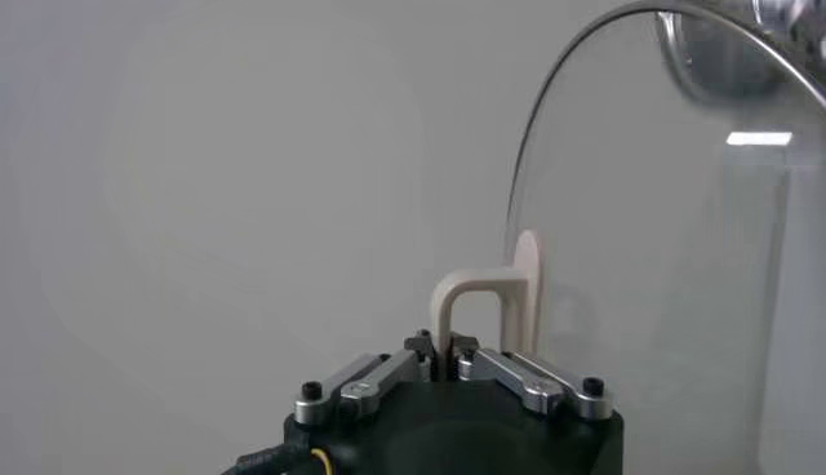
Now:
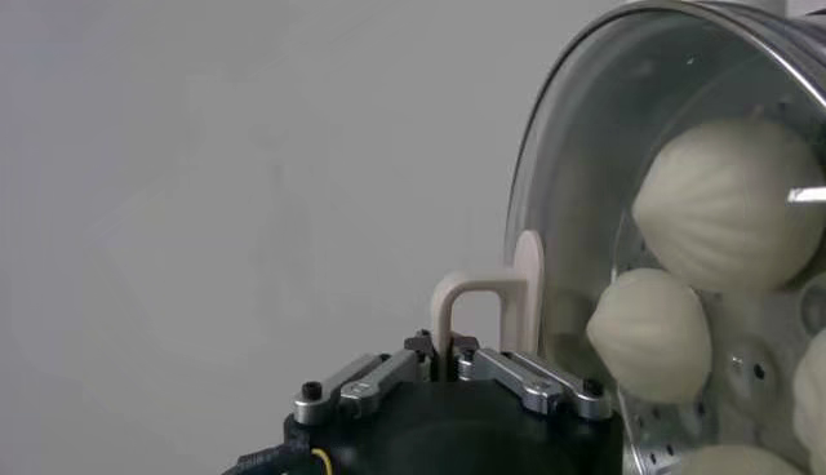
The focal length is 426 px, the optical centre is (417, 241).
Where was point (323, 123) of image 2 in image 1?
out of view
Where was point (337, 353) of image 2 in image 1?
[457, 73]
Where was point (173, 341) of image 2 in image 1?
[315, 72]
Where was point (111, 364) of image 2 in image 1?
[266, 97]
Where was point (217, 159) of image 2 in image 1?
out of view
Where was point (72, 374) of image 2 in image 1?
[237, 108]
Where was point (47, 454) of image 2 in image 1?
[223, 176]
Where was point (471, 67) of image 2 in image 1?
out of view
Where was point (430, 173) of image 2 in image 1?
out of view
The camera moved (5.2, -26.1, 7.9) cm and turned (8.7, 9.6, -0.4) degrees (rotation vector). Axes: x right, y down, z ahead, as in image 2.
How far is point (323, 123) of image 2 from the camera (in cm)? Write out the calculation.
In image 1: out of view, so can't triangulate
Estimated depth ≈ 47.7 cm
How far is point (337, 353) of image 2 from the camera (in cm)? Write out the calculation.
In image 1: (457, 73)
Lens distortion: small
With the camera's turn undone = (457, 73) rotated by (-8.7, -9.6, 0.4) degrees = (386, 144)
Shift in y = 144 - 353 = -209 px
Pixels from centre = 144 - 241 = -97 px
Depth = (focal length * move down - pixels from centre * move ahead) / shift = (426 * (-26.1) - (-97) * 7.9) / (-209) = (-11118.6 - (-766.3)) / (-209) = -10352.3 / (-209) = 49.5 cm
